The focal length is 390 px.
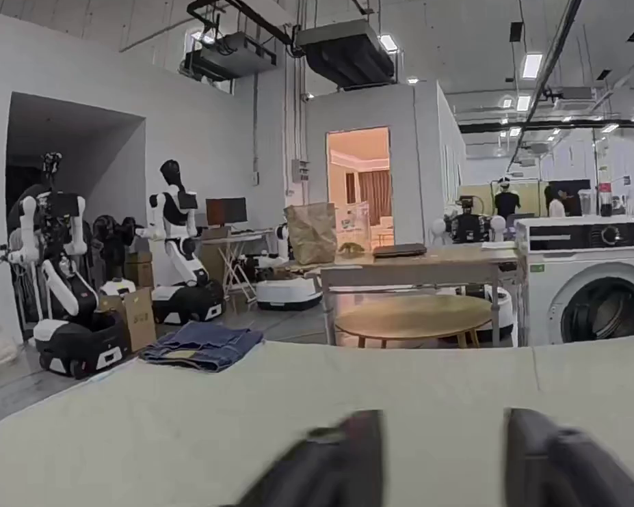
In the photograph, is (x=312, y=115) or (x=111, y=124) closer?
(x=111, y=124)

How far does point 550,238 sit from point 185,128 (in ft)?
17.397

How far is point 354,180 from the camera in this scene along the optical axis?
24.324 ft

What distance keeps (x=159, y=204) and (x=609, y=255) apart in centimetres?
357.4

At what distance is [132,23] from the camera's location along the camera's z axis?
19.523ft

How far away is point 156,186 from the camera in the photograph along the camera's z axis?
16.075 ft

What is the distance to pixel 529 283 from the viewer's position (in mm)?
1167

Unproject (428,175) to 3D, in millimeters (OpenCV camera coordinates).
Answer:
(1776, -1286, 6067)

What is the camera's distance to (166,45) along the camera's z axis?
5.895 m

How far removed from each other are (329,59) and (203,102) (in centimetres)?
202.4

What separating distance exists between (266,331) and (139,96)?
346.5cm

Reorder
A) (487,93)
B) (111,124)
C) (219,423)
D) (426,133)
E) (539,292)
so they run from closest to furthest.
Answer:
(219,423)
(539,292)
(111,124)
(426,133)
(487,93)

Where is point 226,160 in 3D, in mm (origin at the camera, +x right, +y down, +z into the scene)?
(-1492, -1428, 6091)

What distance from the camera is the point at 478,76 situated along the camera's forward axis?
298.10 inches

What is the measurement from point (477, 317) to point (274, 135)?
17.599ft

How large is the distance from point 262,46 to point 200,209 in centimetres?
263.9

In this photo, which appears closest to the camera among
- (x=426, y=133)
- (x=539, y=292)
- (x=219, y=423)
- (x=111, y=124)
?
(x=219, y=423)

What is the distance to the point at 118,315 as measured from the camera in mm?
2751

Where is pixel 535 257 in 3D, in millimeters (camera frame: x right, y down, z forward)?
(717, 16, 1149)

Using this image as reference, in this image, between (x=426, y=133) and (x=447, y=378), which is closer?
(x=447, y=378)

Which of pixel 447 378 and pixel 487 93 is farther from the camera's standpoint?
pixel 487 93

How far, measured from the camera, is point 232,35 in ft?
16.724

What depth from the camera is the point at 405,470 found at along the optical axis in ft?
1.475
